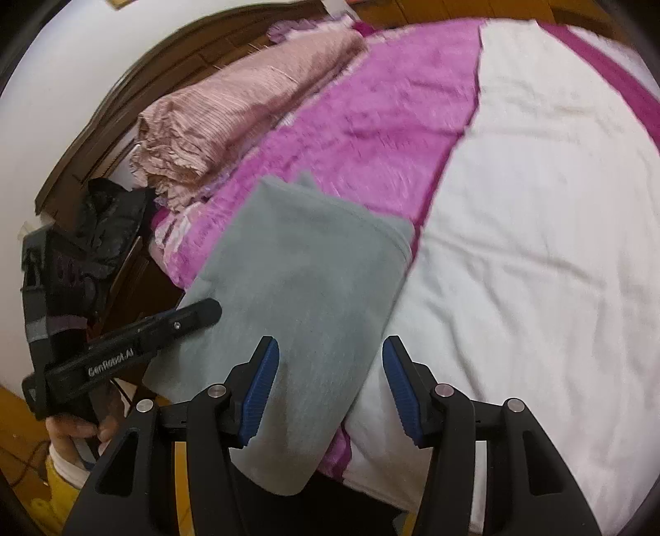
### Camera-to-magenta-and-white quilt near [536, 206] range?
A: 0.091 m
B: 0.133 m
C: 0.281 m
D: 0.194 m
B

### Give me the range from the camera to the folded grey pants near [305, 289].
A: 0.082 m
B: 0.158 m
C: 0.043 m
B

### Would you say the spot at pixel [324, 157] sits under 0.1 m away from the camera?
A: Yes
B: No
B

### Which object, the spot at pixel [124, 367] or the spot at pixel [339, 191], has more distance to the camera?
A: the spot at pixel [124, 367]
B: the spot at pixel [339, 191]
B

